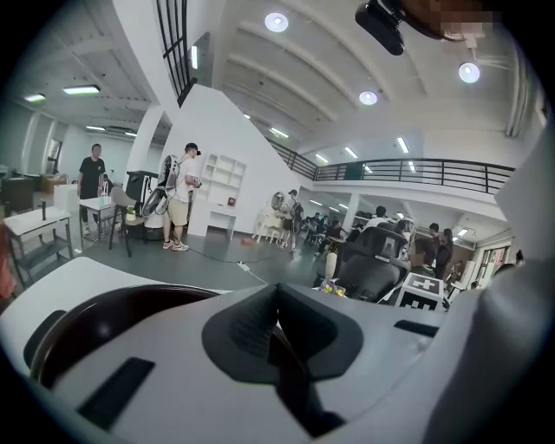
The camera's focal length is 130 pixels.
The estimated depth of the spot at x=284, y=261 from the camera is 9.4 ft.
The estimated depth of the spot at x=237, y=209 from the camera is 11.9 ft.
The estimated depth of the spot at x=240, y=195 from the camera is 11.8 ft.
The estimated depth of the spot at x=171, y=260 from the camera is 5.0 ft.
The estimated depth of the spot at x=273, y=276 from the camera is 6.9 ft.
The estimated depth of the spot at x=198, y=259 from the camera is 6.0 ft.
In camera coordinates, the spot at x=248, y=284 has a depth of 5.5 ft.
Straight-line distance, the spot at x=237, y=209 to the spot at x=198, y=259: 6.6 ft.
